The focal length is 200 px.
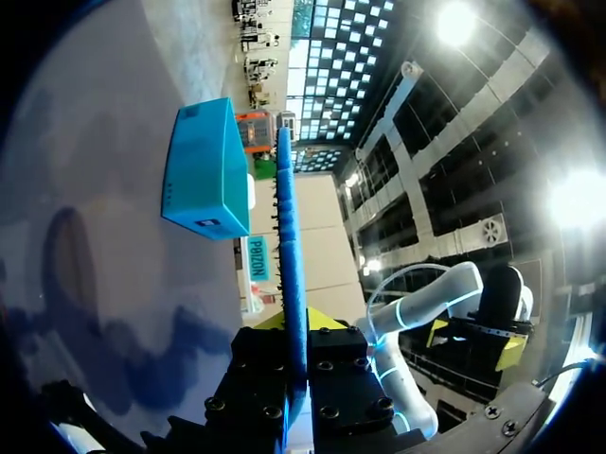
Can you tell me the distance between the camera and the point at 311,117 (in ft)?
23.119

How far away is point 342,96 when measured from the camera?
631.6 centimetres

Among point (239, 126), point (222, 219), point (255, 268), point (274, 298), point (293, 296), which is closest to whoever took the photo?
point (293, 296)

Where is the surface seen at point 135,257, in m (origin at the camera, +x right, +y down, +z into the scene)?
(-0.264, 0.042, 0.237)

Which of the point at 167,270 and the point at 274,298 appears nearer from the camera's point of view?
the point at 167,270

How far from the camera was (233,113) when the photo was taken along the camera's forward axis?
0.460 m

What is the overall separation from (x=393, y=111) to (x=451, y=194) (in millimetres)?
3492

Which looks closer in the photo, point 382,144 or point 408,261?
point 408,261

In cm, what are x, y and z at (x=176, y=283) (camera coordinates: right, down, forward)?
(-27.2, 11.3, 36.5)

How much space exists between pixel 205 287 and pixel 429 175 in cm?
603.6

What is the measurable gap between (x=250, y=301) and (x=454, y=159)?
18.192 ft

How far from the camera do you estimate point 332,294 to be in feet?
7.295

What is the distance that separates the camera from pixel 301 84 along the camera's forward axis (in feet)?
18.917

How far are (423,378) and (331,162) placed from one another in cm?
946.0

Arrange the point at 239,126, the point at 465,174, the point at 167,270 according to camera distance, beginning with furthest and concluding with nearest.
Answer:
the point at 465,174
the point at 239,126
the point at 167,270

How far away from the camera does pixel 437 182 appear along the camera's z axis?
14.769ft

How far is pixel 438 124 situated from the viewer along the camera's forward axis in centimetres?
396.4

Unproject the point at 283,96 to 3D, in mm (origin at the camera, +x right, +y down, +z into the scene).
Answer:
(-643, -4926, 6037)

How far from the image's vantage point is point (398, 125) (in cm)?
544.8

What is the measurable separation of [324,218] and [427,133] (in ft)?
15.207

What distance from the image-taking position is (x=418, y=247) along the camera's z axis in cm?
543.2

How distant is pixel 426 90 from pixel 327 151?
4.986 m

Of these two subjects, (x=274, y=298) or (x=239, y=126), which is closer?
(x=274, y=298)
